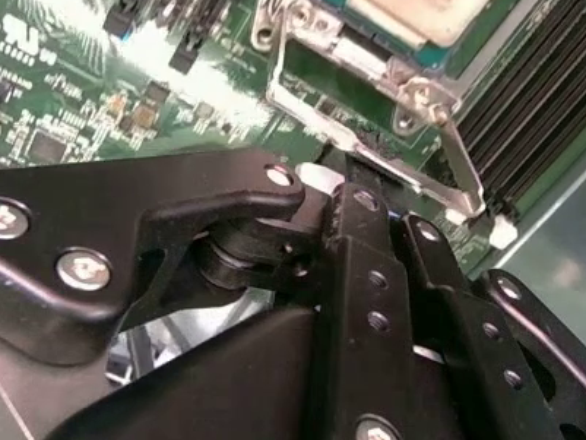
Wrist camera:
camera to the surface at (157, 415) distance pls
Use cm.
Looks like 6.2 cm.
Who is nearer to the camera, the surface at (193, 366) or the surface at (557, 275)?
The closer one is the surface at (193, 366).
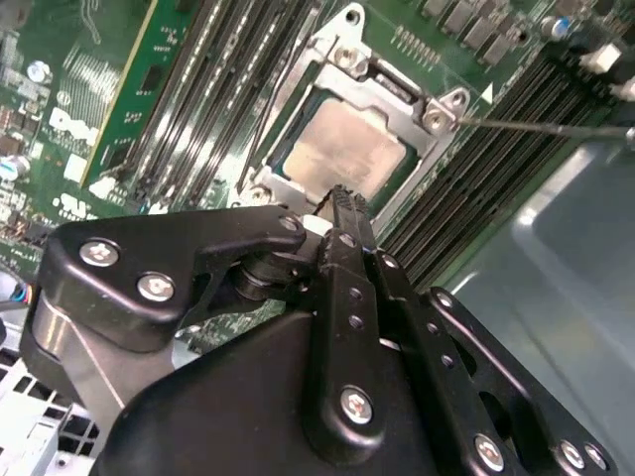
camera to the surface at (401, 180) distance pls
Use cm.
Looks like 18.1 cm.
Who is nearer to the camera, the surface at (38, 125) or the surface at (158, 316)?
The closer one is the surface at (158, 316).
